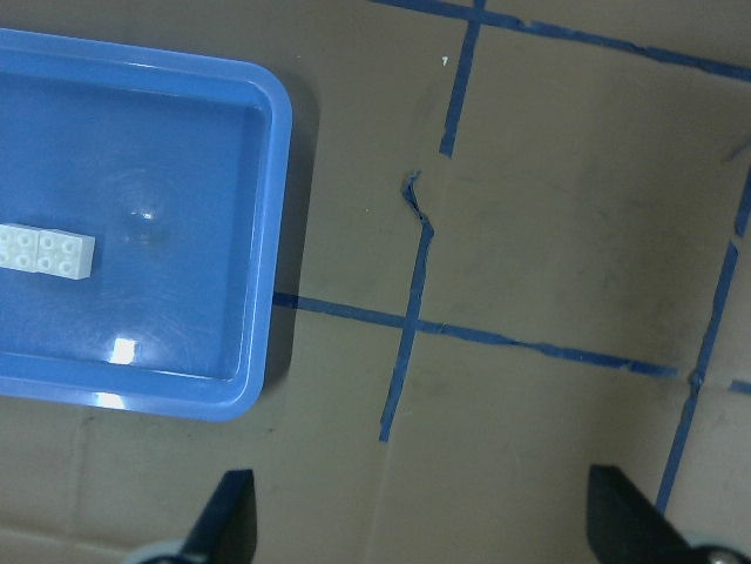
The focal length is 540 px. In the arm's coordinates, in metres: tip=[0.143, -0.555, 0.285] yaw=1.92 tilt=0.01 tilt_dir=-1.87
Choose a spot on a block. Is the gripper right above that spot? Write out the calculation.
Block: pixel (66, 253)
Where the gripper would land: (396, 324)
Gap right in the image ≈ -0.247 m
Gap up in the image ≈ 0.063 m
Image right, in the arm's axes = (cos(yaw), sin(yaw)) = (cos(1.92), sin(1.92)) = (-0.342, 0.940)
Image up, in the arm's axes = (-sin(yaw), cos(yaw)) = (-0.940, -0.342)
Move = gap right * image right + gap up * image up = -0.247 * (-0.342, 0.940) + 0.063 * (-0.940, -0.342) = (0.025, -0.254) m
New position = tip + move = (0.143, -0.555) + (0.025, -0.254) = (0.168, -0.809) m
Length of the move = sqrt(0.025^2 + (-0.254)^2) = 0.255 m
Lined up (within 0.02 m)? 0.255 >= 0.02, so no
